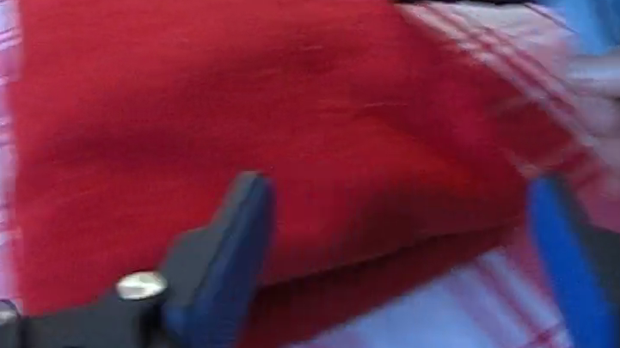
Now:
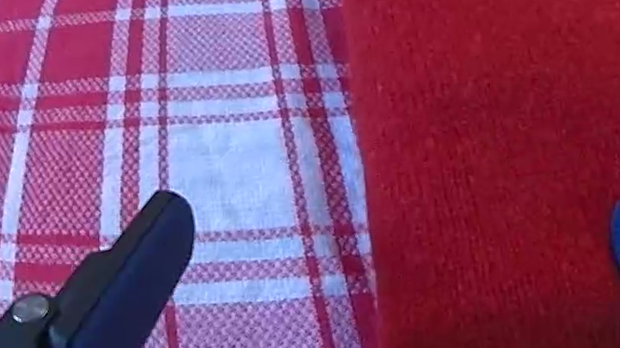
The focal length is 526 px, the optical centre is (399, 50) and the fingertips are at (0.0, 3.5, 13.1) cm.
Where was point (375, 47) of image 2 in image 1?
[26, 101]
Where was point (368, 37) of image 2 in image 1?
[23, 95]
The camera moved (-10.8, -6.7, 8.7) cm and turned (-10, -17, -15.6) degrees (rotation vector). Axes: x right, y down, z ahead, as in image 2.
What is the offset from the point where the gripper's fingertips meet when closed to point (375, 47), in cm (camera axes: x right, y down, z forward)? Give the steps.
Match in image 1: (26, 101)
Lens distortion: too large to triangulate
Estimated depth ~ 17.8 cm
Right of the camera = (x - centre x) * depth / focal length = (375 - 399) * 17.8 / 526 = -0.8 cm
Down from the camera = (y - centre y) * depth / focal length = (47 - 50) * 17.8 / 526 = -0.1 cm
From the fingertips = (right, down, depth) - fingertips = (-0.8, -0.1, 17.8) - (0.0, 3.5, 13.1) = (-0.8, -3.6, 4.7) cm
Would closing now pinch that exact spot? no
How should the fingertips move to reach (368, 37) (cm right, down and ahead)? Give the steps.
Match in image 1: (23, 95)
Lens distortion: too large to triangulate
Estimated depth ~ 18.3 cm
Right of the camera = (x - centre x) * depth / focal length = (368 - 399) * 18.3 / 526 = -1.1 cm
Down from the camera = (y - centre y) * depth / focal length = (37 - 50) * 18.3 / 526 = -0.5 cm
From the fingertips = (right, down, depth) - fingertips = (-1.1, -0.5, 18.3) - (0.0, 3.5, 13.1) = (-1.1, -4.0, 5.2) cm
Would closing now pinch that exact spot? no
